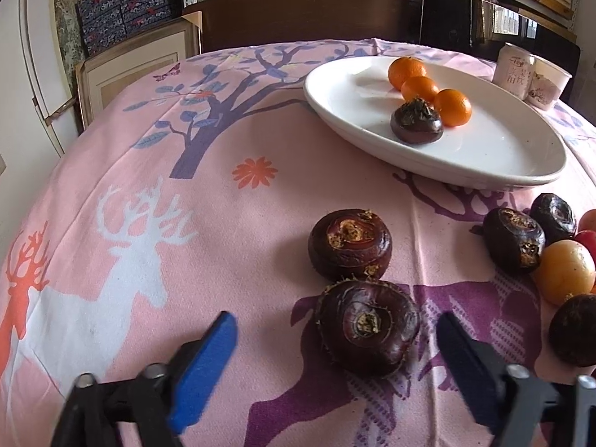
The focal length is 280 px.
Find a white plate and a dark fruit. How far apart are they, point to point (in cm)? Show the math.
White plate: pixel (507, 148), depth ~ 22.0 cm
Dark fruit: pixel (367, 324), depth ~ 10.3 cm
Offset in the image plane ~ 19.8 cm
Depth offset = 22.0 - 10.3 = 11.7 cm
Total distance = sqrt(offset in the image plane**2 + depth offset**2) = sqrt(19.8**2 + 11.7**2) = 23.0 cm
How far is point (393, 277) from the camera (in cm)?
13.9
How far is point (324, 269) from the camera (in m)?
0.129
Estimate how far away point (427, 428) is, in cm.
9.3
